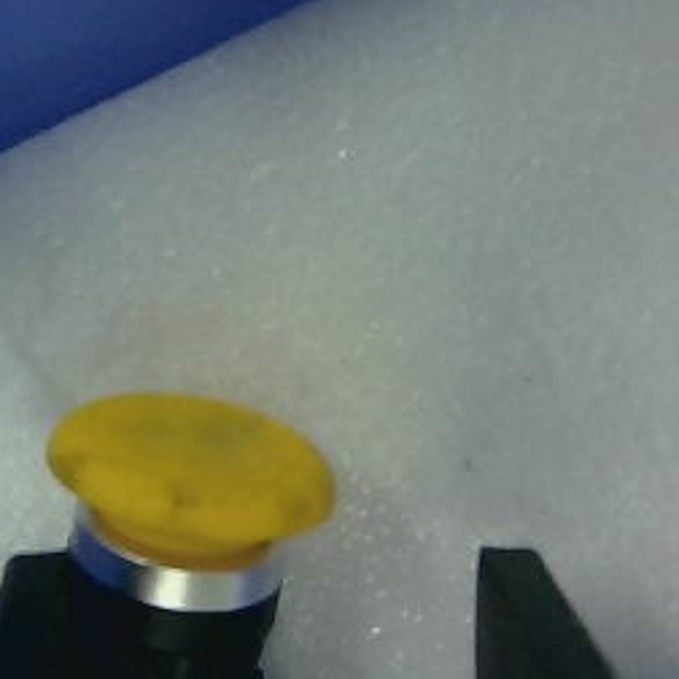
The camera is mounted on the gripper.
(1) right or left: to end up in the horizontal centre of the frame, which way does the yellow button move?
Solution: Right
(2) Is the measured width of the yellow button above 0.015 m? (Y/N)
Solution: Y
